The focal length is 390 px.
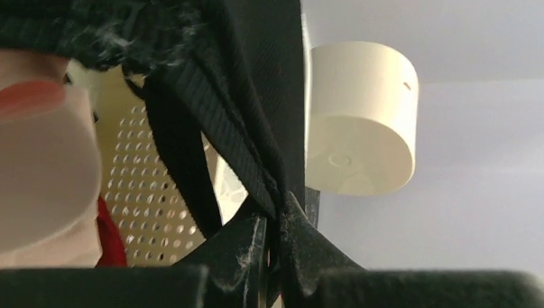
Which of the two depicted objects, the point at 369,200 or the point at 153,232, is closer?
the point at 153,232

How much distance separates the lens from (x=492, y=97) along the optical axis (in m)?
0.961

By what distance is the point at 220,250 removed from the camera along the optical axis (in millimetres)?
83

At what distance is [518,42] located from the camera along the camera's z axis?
2.707 feet

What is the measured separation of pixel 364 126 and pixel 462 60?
512 millimetres

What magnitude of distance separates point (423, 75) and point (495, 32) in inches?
8.72

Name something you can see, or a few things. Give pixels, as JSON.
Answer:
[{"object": "bra", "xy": [250, 55]}]

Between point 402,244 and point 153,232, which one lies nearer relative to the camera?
point 153,232

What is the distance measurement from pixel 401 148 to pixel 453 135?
45.3 cm

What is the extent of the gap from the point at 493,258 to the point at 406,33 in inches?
21.18

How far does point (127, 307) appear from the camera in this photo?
0.105ft

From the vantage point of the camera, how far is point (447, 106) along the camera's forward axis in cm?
99.8

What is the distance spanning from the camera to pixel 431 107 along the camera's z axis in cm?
101.0

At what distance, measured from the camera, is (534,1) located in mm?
711

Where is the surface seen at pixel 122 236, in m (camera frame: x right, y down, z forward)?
(-0.109, 0.060, 0.287)

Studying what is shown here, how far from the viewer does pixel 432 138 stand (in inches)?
38.86

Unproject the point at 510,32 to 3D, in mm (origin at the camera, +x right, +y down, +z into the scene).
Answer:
(504, -257, 801)

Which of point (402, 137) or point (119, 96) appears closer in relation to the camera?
point (119, 96)
